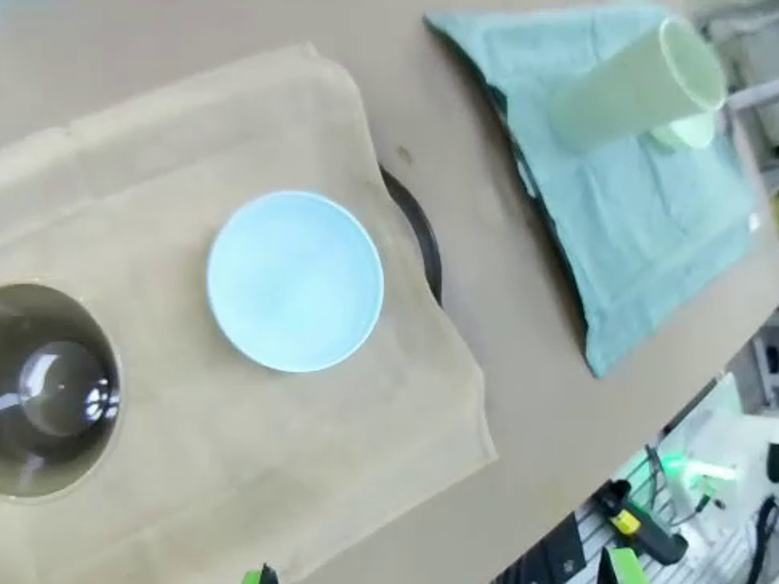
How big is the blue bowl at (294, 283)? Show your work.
True size ≈ 11.5 cm
Edge pixels: (295, 191), (295, 373)
Size in pixels = 373 − 191 = 182 px
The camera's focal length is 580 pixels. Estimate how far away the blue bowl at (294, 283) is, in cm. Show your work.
Depth = focal length × true size / size in pixels = 580 × 11.5 / 182 = 36.6 cm
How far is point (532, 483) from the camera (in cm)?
50.9
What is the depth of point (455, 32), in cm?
47.2
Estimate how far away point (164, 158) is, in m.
0.35
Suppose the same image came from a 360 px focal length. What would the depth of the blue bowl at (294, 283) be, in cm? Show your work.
Depth = focal length × true size / size in pixels = 360 × 11.5 / 182 = 22.7 cm
